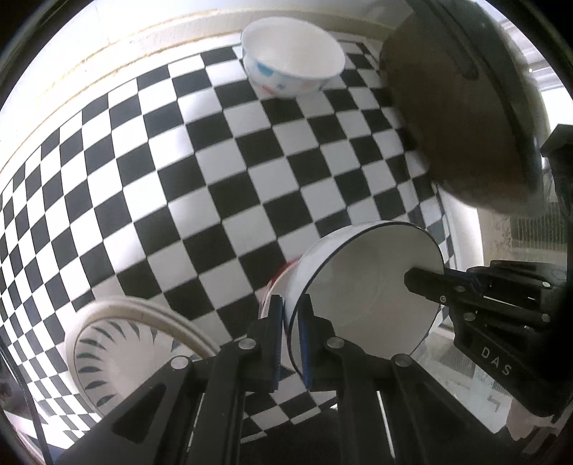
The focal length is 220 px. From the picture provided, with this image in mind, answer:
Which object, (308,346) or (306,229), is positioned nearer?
(308,346)

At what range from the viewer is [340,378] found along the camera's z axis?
0.066 m

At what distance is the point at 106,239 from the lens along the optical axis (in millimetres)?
174

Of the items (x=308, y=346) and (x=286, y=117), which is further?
(x=286, y=117)

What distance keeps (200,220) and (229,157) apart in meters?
0.073

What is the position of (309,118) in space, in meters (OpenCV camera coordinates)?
(0.020, -0.148, 0.231)

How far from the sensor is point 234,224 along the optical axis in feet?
0.710

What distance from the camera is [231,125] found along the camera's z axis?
20.8 cm

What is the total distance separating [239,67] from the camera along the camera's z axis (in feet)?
0.674

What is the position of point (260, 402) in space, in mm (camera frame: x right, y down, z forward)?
(-41, 203, 215)

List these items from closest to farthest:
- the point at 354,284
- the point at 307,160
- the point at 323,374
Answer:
the point at 323,374
the point at 354,284
the point at 307,160

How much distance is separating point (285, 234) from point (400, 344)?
0.157 m

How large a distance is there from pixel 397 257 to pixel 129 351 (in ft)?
0.966

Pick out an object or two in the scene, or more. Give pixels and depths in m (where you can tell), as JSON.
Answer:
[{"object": "pale wall ledge", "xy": [107, 47]}, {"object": "checkered tablecloth", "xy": [222, 186], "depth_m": 0.211}]

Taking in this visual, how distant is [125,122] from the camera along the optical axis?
171 millimetres

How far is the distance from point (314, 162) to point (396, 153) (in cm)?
13.8

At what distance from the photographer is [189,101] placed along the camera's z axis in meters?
0.193

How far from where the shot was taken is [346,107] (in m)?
0.245
